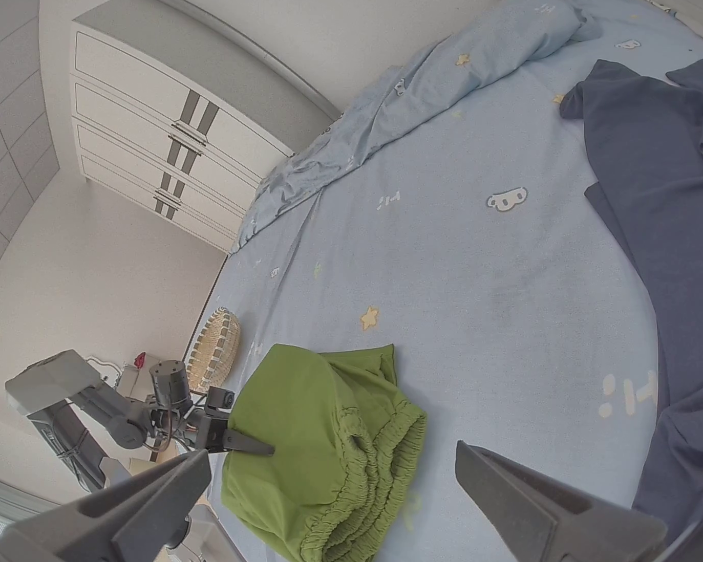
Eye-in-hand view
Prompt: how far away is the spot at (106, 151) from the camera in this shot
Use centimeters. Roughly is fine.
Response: Approximately 146 cm.

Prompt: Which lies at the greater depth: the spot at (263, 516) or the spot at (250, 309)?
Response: It would be the spot at (250, 309).

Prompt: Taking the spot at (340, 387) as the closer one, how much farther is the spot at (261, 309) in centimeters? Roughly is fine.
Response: My estimate is 43 cm.

